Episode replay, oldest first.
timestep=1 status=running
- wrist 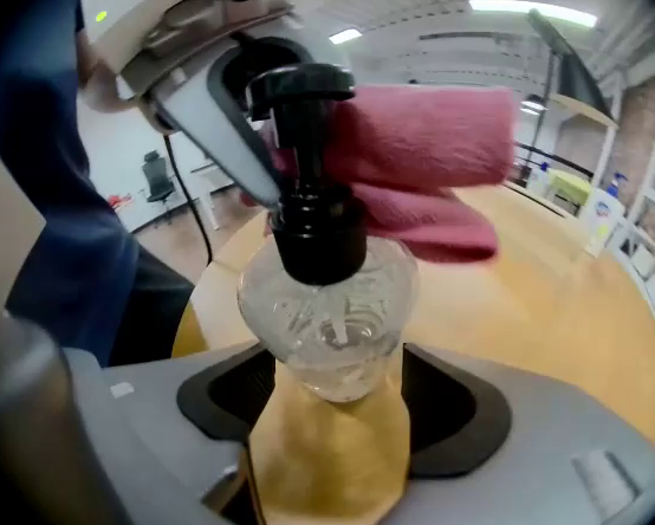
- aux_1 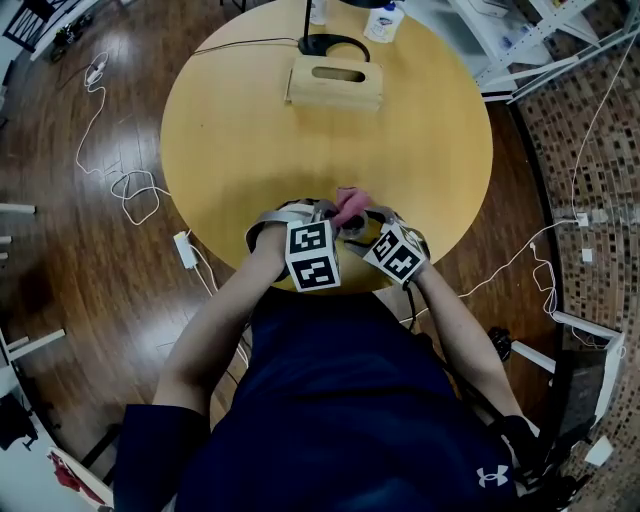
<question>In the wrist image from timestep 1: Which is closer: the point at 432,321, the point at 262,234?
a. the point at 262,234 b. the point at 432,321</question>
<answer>b. the point at 432,321</answer>
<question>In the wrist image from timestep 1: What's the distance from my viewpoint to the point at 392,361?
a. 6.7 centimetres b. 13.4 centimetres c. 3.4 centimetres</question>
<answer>b. 13.4 centimetres</answer>
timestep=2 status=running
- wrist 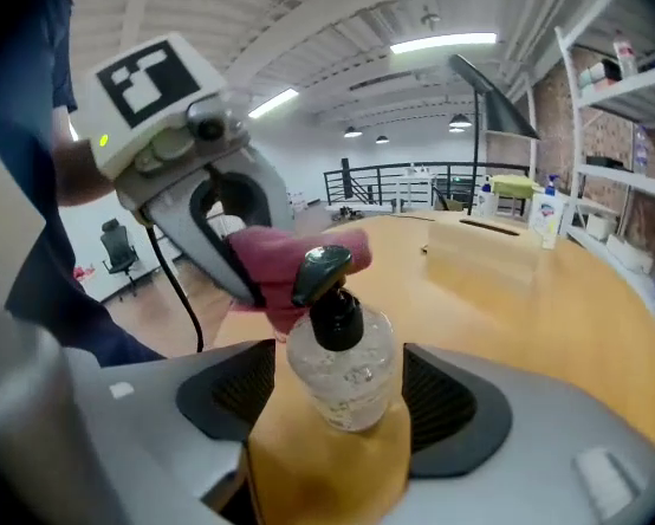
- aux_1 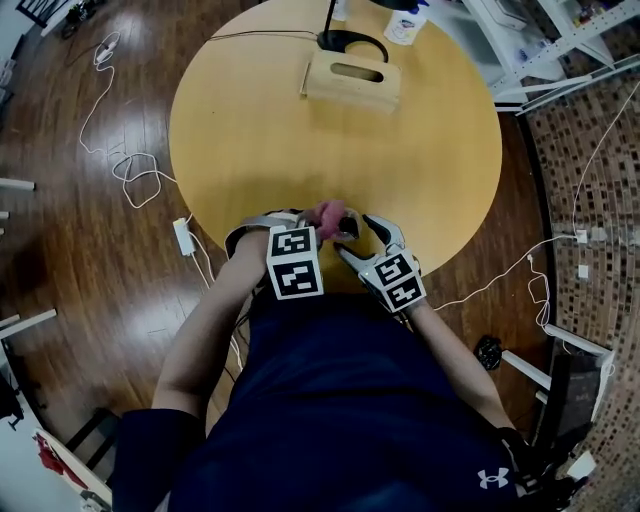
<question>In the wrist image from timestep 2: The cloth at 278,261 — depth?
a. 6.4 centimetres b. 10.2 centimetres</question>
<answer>b. 10.2 centimetres</answer>
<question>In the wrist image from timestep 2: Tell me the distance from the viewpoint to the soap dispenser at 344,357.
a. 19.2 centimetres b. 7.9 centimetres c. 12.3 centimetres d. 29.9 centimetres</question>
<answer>b. 7.9 centimetres</answer>
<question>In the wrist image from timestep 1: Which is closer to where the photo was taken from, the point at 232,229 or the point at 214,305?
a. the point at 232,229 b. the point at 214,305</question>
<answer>b. the point at 214,305</answer>
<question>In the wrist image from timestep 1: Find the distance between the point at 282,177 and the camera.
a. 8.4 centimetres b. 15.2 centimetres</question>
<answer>a. 8.4 centimetres</answer>
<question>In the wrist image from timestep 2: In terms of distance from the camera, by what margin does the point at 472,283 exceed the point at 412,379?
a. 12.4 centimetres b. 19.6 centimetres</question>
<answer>b. 19.6 centimetres</answer>
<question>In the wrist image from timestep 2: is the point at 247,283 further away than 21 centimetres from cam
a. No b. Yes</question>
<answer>a. No</answer>
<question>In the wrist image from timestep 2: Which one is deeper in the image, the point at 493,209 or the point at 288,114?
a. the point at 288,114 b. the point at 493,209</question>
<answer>a. the point at 288,114</answer>
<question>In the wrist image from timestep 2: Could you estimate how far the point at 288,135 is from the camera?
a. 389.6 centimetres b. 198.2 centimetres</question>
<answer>a. 389.6 centimetres</answer>
